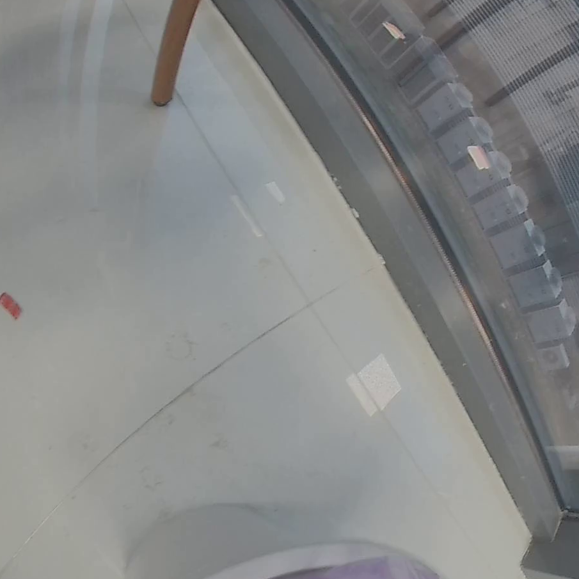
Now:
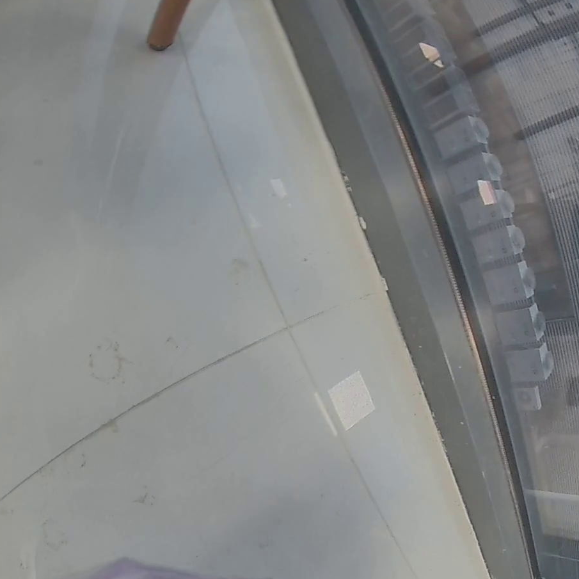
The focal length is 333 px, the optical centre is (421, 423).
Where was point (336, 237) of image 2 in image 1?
[335, 227]
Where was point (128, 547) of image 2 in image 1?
[210, 480]
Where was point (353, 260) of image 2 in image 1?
[351, 243]
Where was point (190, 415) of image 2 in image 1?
[246, 377]
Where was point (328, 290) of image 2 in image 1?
[335, 271]
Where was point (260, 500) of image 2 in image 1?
[306, 438]
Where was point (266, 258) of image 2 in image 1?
[283, 254]
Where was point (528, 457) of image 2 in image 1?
[532, 391]
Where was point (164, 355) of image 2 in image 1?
[221, 336]
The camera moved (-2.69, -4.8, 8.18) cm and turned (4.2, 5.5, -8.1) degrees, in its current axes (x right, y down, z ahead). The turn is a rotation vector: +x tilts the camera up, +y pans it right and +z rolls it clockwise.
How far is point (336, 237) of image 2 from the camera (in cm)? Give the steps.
Same point in image 1: (335, 227)
Lens distortion: too large to triangulate
Depth by eye ≈ 34.5 cm
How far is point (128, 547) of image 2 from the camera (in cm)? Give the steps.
Same point in image 1: (210, 480)
Lens distortion: too large to triangulate
Depth by eye ≈ 18.9 cm
